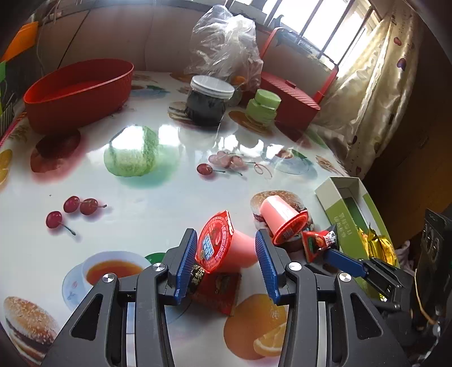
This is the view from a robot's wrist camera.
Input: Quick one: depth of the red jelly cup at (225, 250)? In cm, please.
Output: 10.6 centimetres from the camera.
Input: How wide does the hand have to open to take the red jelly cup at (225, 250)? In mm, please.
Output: Looks like 38 millimetres.
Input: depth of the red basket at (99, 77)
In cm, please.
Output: Somewhere near 23.4 centimetres.
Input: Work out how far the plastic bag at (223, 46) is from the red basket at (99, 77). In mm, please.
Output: My estimate is 262 millimetres.
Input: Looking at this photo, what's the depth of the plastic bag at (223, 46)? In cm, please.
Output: Looks like 24.2 centimetres.
